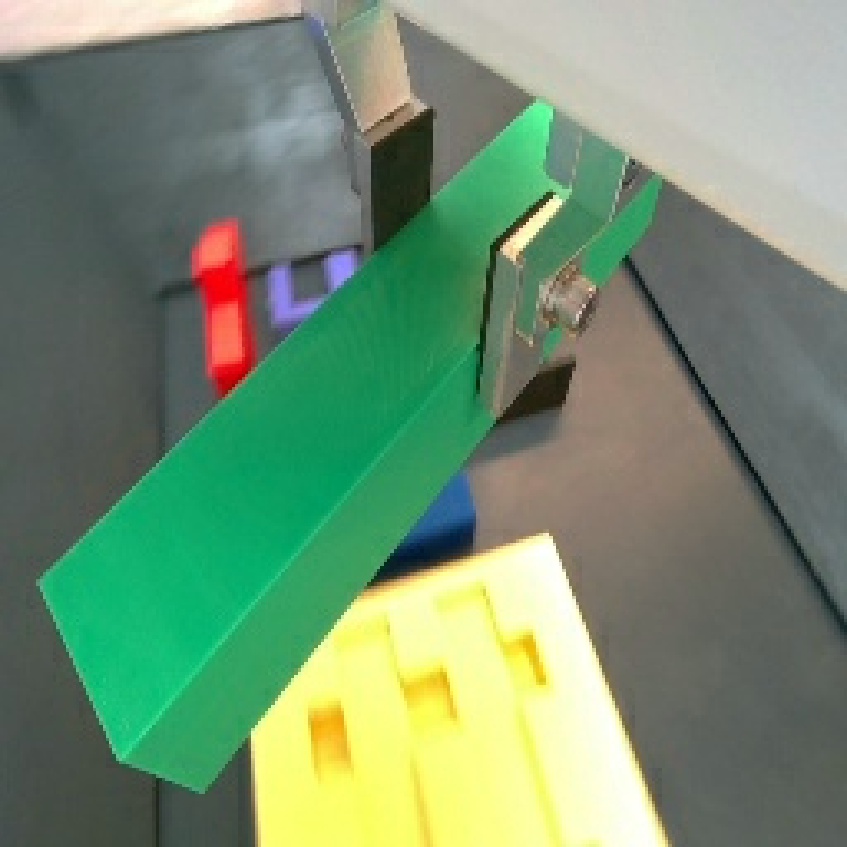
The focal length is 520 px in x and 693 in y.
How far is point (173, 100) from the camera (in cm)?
56.4
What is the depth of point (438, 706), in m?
0.359
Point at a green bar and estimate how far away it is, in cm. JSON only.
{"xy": [269, 517], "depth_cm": 12.2}
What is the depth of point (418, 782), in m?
0.321
